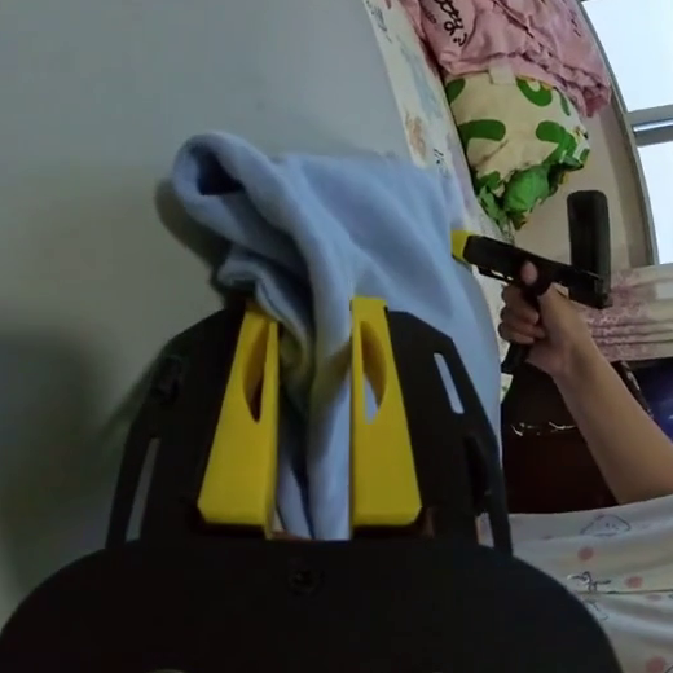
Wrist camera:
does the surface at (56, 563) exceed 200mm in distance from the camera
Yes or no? no
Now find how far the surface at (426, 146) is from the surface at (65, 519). I'd say 590mm.
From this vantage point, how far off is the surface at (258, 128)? It's about 188mm away.
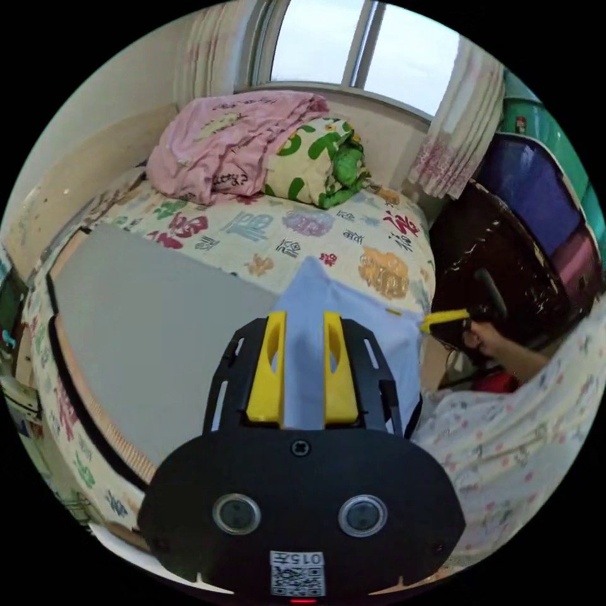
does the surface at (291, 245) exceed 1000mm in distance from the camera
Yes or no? no
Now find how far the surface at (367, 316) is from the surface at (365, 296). I'd say 68mm.
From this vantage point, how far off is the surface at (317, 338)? It's about 422mm away.
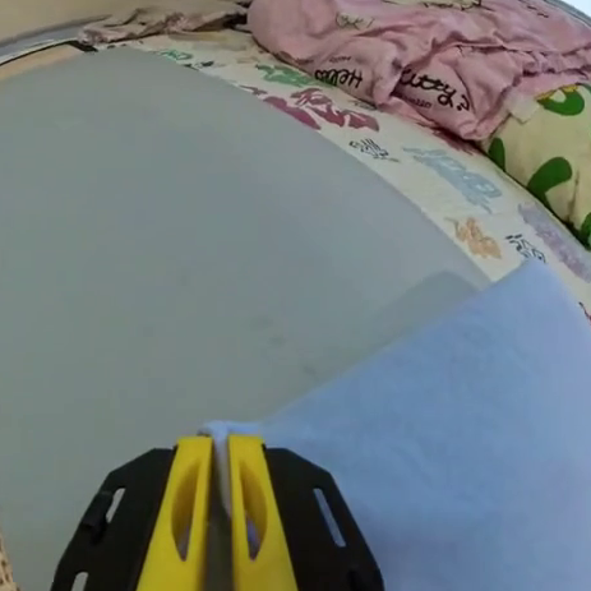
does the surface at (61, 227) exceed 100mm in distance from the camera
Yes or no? yes
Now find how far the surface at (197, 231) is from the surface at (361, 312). I'd say 161mm.
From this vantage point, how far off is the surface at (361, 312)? It's about 296mm away.
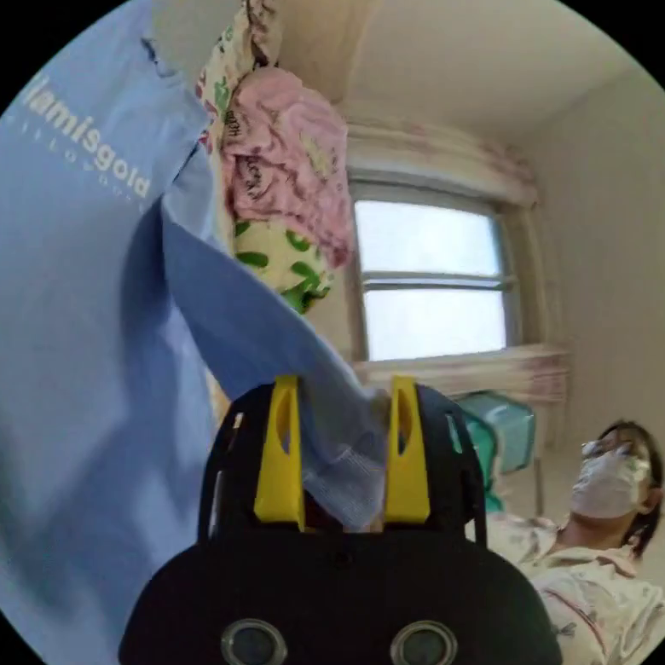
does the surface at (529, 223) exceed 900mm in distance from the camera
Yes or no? yes
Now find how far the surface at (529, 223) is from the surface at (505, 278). I'd say 658mm.
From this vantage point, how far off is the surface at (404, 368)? It's about 1540mm away.
